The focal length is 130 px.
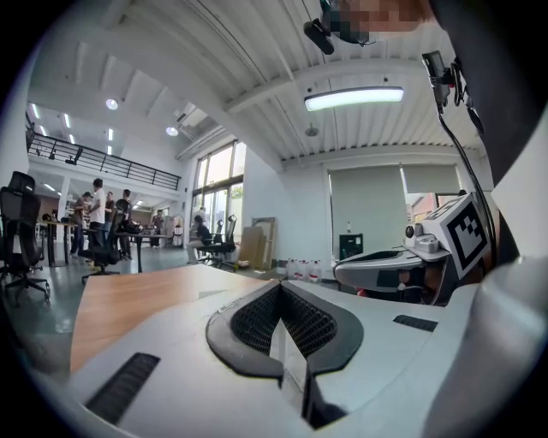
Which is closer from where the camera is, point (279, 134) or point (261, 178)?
point (279, 134)

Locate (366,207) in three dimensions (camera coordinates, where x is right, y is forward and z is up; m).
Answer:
(1.920, 2.430, 0.230)

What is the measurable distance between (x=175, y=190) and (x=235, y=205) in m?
4.017

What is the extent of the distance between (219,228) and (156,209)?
17.919ft

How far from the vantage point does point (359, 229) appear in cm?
244.4

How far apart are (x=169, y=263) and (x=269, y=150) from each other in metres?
3.464

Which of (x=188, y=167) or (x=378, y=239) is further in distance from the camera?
(x=188, y=167)

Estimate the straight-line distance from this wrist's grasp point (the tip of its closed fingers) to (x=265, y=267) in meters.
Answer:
2.842

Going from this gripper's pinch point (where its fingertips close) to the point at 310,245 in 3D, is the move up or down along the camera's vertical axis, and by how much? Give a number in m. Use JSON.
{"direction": "down", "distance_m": 0.538}

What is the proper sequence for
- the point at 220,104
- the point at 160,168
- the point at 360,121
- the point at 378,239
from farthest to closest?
the point at 160,168, the point at 378,239, the point at 360,121, the point at 220,104

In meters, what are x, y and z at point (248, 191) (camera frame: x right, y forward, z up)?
(-0.783, 3.534, 0.759)

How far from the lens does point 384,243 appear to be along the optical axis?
7.218ft

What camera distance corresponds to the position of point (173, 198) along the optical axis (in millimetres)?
5209

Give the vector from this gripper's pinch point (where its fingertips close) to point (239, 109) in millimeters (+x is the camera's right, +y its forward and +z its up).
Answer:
(-510, 1292, 1512)

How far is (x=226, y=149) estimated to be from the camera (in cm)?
477.0

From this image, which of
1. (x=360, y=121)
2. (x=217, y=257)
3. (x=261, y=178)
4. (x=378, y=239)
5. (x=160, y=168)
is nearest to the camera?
(x=360, y=121)

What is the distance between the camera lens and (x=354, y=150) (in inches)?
93.71

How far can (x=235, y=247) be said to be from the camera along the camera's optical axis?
2.674 meters

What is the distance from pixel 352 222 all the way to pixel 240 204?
3.174 metres

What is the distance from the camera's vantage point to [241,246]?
10.346 feet

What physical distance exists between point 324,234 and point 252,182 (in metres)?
2.354

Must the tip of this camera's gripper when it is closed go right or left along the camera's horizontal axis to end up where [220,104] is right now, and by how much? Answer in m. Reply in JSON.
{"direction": "left", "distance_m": 0.760}

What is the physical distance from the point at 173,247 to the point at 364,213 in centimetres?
664.5

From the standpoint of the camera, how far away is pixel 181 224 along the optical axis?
4.714 metres

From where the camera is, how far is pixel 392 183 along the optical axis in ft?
7.325

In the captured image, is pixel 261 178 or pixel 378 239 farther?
pixel 261 178

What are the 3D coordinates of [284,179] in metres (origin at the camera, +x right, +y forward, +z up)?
(0.198, 3.126, 0.970)
